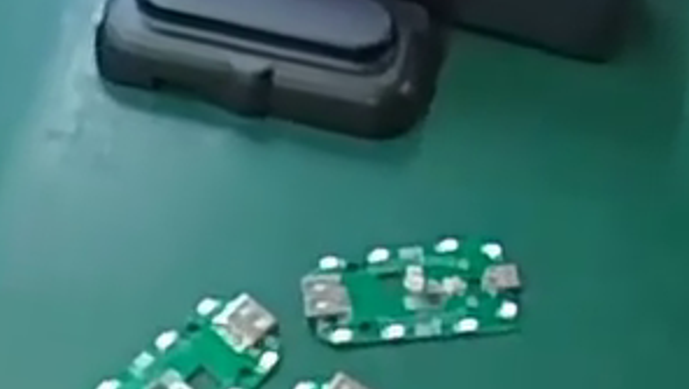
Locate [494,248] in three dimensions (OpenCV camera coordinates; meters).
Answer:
(0.046, 0.017, 0.442)

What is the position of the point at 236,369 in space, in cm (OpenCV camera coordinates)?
(-3.1, 5.0, 41.5)

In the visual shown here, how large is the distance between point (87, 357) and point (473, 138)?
140 mm

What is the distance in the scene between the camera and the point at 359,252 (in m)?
0.440

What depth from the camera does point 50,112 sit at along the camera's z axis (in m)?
0.472

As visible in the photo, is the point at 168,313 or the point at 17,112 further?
the point at 17,112

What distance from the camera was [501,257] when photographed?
441 millimetres

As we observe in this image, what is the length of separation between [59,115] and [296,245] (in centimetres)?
9.2

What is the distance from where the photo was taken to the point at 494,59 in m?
0.487

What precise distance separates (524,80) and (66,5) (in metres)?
0.157

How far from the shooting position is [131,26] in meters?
0.465

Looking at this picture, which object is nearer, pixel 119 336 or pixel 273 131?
pixel 119 336

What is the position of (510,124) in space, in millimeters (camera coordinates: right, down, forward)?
(55, -23, 470)

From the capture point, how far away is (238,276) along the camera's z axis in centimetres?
43.6

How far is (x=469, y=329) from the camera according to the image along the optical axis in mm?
429

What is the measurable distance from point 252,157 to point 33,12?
0.091 meters

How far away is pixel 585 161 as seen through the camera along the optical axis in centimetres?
46.3

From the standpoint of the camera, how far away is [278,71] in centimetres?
46.1

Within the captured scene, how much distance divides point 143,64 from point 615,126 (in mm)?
157

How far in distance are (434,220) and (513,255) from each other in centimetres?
2.7

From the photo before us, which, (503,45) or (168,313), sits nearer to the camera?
(168,313)
